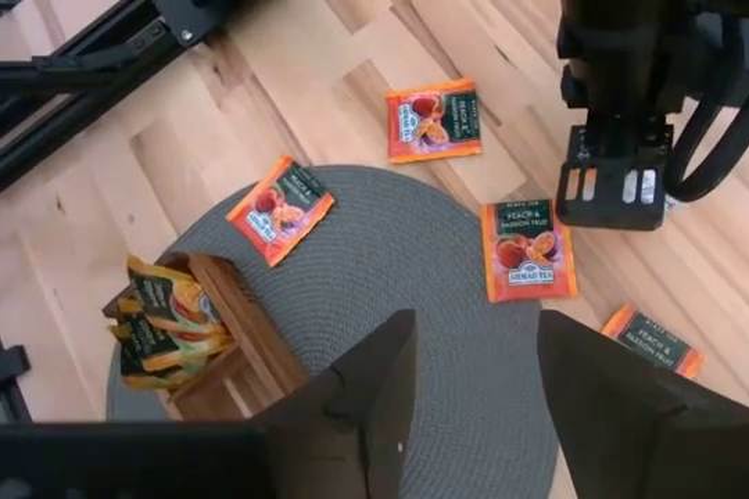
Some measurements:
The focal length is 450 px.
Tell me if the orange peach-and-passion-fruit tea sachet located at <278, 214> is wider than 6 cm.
yes

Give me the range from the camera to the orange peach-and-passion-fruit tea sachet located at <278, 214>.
376 mm

